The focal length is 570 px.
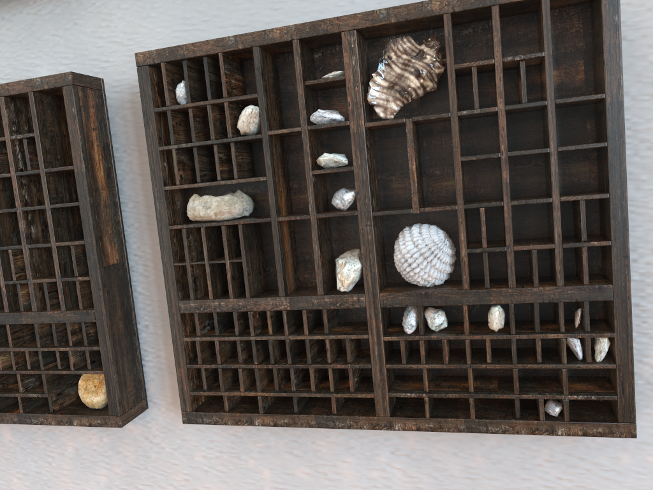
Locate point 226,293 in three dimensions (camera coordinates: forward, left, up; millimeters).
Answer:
(640, 114, -59)

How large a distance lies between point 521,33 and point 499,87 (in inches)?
3.1

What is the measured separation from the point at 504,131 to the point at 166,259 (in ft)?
1.23

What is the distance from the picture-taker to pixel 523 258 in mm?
570

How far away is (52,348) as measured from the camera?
0.68m

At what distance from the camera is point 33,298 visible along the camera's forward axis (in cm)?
68

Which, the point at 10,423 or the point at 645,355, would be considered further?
the point at 10,423

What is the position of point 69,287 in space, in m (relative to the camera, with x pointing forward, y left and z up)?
(0.68, 0.31, -0.06)

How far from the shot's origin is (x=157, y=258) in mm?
704

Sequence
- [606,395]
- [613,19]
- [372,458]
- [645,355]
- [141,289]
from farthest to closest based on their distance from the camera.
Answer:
1. [141,289]
2. [372,458]
3. [645,355]
4. [606,395]
5. [613,19]

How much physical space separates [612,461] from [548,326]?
0.54ft

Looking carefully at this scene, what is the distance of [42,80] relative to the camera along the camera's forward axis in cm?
64

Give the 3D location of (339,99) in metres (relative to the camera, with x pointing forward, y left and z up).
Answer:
(0.60, -0.01, 0.15)

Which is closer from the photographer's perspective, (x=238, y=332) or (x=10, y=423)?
(x=238, y=332)

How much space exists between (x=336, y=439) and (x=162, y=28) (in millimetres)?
527

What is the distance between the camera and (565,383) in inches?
20.7

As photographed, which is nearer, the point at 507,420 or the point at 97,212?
the point at 507,420

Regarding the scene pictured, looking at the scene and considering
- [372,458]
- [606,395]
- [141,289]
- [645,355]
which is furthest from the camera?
[141,289]

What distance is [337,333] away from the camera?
1.93 ft

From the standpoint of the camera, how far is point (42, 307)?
69cm

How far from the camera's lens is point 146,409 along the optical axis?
2.38 feet

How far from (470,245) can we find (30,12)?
2.04 ft

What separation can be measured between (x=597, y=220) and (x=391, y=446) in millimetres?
329
